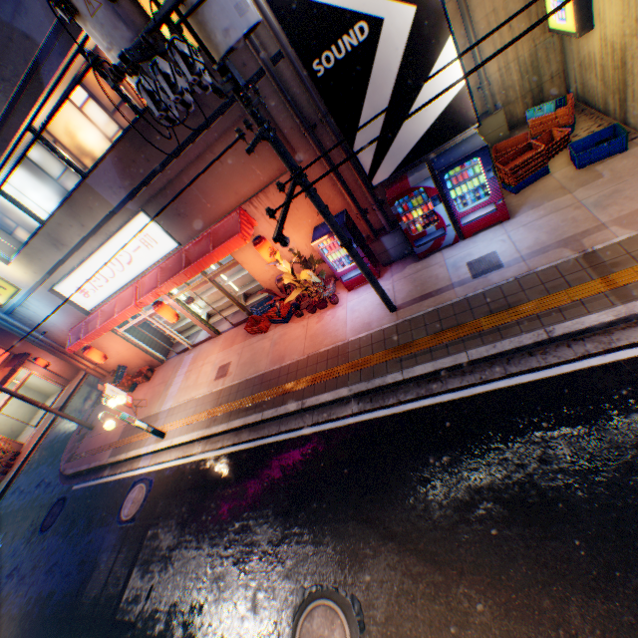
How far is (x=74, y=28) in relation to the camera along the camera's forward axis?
6.69 m

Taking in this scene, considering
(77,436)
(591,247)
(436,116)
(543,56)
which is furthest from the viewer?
(77,436)

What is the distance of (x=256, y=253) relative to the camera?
409 inches

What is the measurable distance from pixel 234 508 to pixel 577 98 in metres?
14.5

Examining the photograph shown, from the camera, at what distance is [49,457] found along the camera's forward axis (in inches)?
679

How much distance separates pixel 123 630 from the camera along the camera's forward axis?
7328 millimetres

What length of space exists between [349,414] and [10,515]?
18869 millimetres

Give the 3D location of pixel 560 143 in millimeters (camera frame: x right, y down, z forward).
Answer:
(6276, -4568, 8281)

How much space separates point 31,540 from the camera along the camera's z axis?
12555 mm

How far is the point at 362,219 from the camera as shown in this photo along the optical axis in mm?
8828

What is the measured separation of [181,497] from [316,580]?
5.12 meters

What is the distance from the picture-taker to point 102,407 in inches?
656

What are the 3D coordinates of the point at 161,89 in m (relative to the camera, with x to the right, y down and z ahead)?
(-1.92, -2.81, 3.89)

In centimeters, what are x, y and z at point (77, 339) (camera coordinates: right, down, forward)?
(-1018, 86, 1344)

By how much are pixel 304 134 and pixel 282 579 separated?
9.42 m

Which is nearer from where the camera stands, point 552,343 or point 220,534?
point 552,343

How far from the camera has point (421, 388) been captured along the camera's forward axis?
22.1 feet

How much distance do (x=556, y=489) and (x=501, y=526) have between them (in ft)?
3.05

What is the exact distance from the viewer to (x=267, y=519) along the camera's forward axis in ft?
22.7

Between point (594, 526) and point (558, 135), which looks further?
point (558, 135)

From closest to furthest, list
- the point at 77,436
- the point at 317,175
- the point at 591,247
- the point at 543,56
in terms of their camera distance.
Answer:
the point at 591,247 → the point at 317,175 → the point at 543,56 → the point at 77,436

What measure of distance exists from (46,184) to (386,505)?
13.5 meters

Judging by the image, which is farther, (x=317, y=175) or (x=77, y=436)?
(x=77, y=436)
